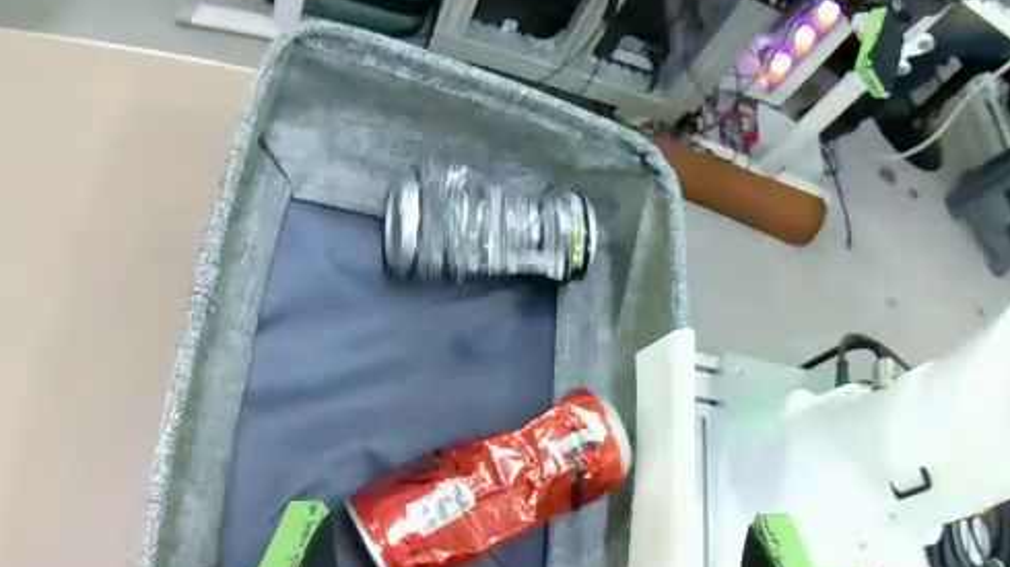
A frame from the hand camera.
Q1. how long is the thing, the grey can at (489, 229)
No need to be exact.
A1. 12 cm

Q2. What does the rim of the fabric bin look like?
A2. Speckled grey woven fabric

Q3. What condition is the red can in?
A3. Crushed and dented

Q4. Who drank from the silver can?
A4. I can't tell from the photo who drank from the silver can, or whether anyone did.

